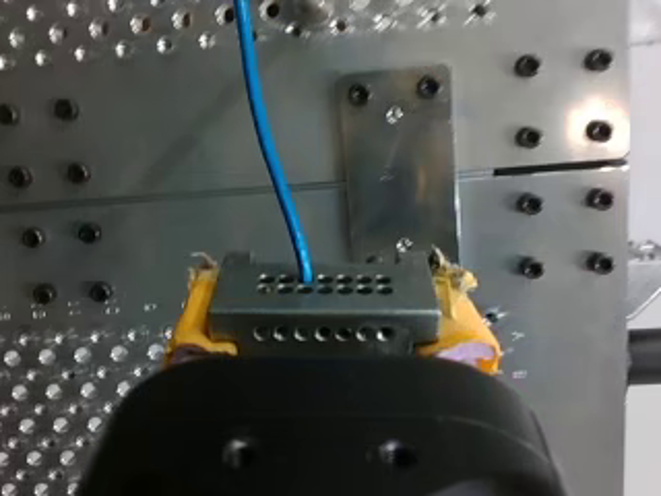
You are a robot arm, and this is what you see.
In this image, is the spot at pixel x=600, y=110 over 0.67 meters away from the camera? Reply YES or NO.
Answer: NO
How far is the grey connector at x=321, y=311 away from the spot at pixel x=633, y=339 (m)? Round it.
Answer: Best guess: 0.26 meters.
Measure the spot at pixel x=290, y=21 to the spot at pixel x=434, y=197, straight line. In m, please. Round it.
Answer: Approximately 0.10 meters.
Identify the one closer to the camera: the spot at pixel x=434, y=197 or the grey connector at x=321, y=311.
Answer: Closer: the grey connector at x=321, y=311
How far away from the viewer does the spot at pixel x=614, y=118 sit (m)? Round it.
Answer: 0.27 meters, roughly.
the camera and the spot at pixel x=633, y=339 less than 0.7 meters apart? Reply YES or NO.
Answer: YES
